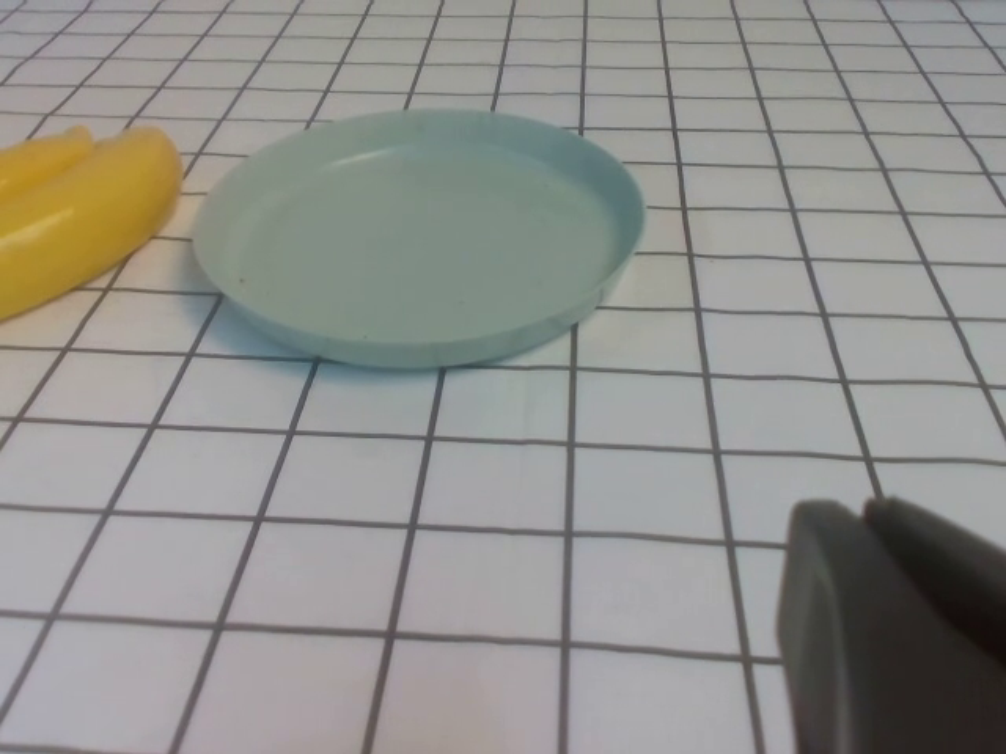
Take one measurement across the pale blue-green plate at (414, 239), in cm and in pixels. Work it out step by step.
Actual size ≈ 18.7 cm
Opposite edges: (194, 238), (637, 238)
Size in the image = 637 − 194 = 443 px
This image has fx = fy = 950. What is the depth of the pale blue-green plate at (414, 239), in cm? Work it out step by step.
Distance from the camera = focal length × actual size / size in the image = 950 × 18.7 / 443 = 40.1 cm
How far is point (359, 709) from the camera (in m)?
0.26
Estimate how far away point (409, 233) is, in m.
0.43
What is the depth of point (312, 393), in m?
0.35
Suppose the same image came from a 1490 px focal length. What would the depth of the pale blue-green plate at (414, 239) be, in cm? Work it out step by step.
Distance from the camera = focal length × actual size / size in the image = 1490 × 18.7 / 443 = 62.9 cm
